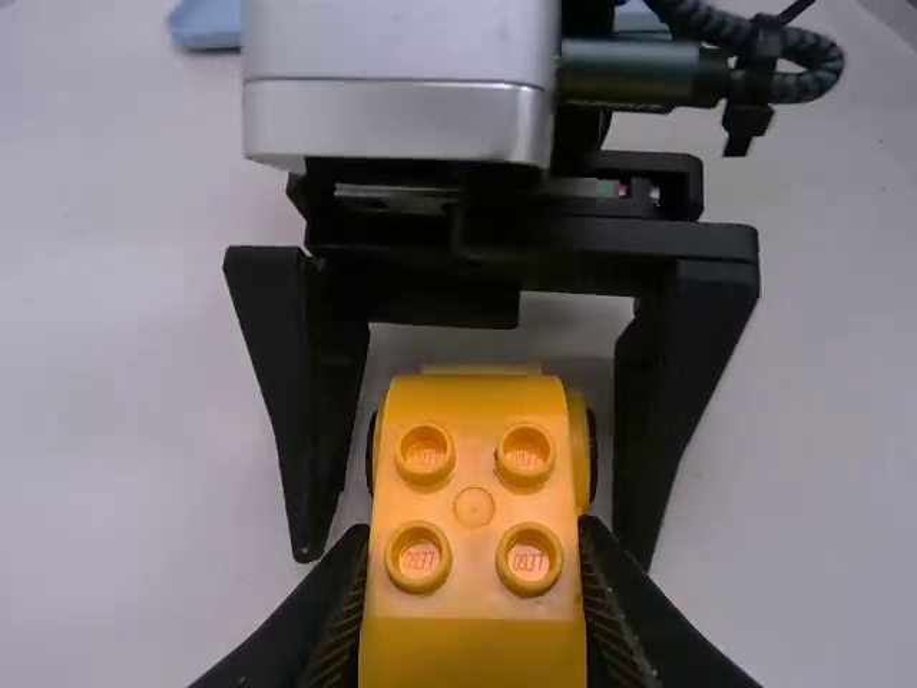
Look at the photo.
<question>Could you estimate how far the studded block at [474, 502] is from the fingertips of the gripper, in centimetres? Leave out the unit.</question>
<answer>1.3</answer>
